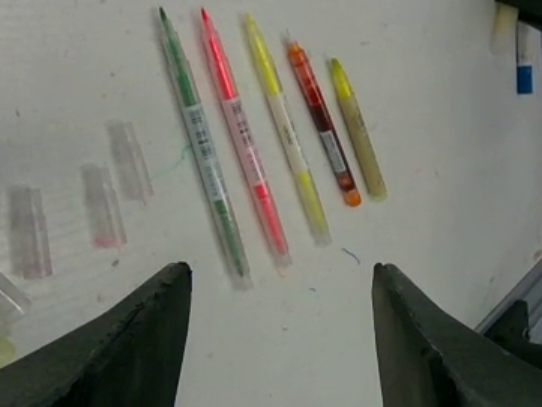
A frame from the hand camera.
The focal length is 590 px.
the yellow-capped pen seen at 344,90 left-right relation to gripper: right
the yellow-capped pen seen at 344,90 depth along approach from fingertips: 8.1 inches
